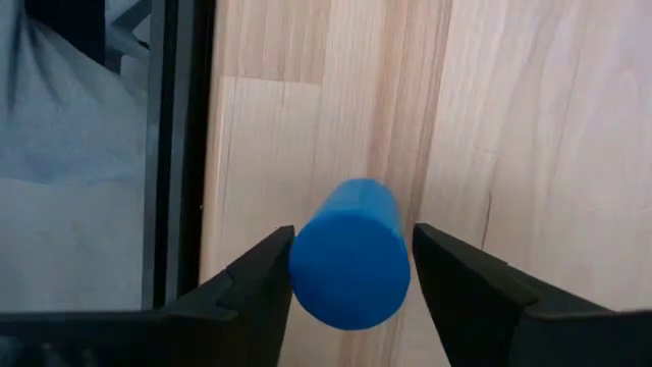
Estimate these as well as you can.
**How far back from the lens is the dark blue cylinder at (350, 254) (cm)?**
~8.1 centimetres

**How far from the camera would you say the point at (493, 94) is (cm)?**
~12.2 centimetres

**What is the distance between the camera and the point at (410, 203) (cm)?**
~13.2 centimetres

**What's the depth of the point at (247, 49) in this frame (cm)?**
~13.6 centimetres

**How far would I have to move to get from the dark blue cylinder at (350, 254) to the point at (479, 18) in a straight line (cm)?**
~10.0 centimetres

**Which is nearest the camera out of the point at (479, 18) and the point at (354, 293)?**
the point at (354, 293)

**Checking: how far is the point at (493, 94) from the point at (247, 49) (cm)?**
~9.8 centimetres

